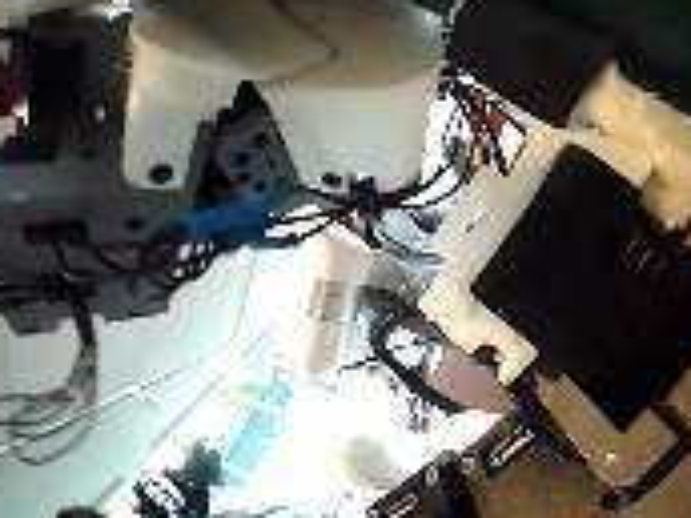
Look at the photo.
In camera coordinates, the point at (126, 439) has a depth of 7.0 ft.
In camera coordinates, the point at (319, 339) has a depth of 1.1 ft.
In camera coordinates, the point at (130, 339) has a depth of 6.8 ft.
In camera coordinates, the point at (235, 311) has a depth of 12.1 ft.
